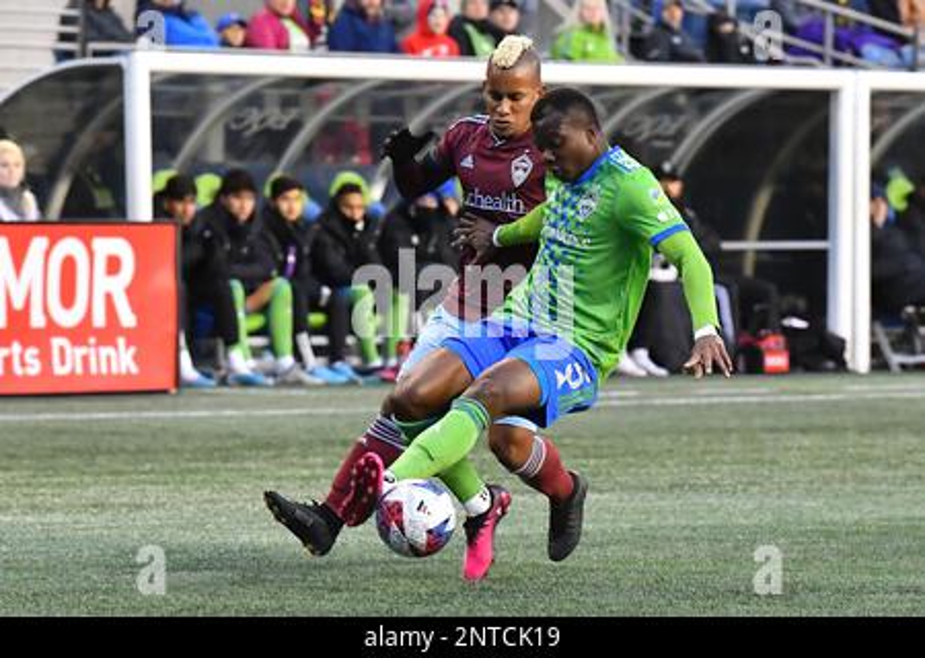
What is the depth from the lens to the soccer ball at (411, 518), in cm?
807.8
